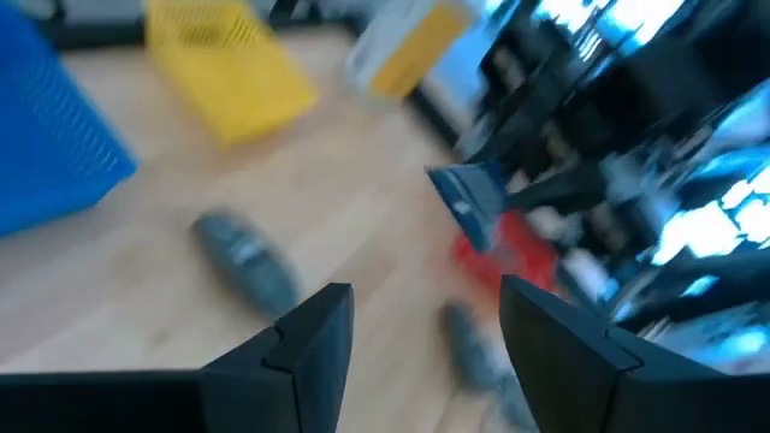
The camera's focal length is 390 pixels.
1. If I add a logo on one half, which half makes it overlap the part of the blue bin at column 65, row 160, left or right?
Left
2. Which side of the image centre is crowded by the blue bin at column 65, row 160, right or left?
Left
